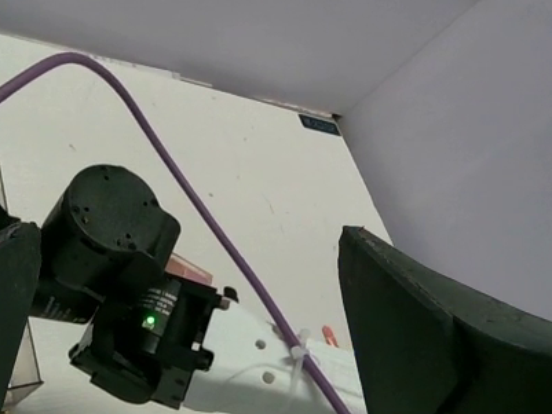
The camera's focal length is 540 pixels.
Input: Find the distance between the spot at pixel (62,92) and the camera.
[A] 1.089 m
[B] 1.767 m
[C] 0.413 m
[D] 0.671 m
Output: D
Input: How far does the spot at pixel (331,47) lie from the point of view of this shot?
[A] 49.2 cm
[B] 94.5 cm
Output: B
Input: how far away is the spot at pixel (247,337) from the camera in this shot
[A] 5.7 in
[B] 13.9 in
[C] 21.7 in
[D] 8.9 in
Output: B
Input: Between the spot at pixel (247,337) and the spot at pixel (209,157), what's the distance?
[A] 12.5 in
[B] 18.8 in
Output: B
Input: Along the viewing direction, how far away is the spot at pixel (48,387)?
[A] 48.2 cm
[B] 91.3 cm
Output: A
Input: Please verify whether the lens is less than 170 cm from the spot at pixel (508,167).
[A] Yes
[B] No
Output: A
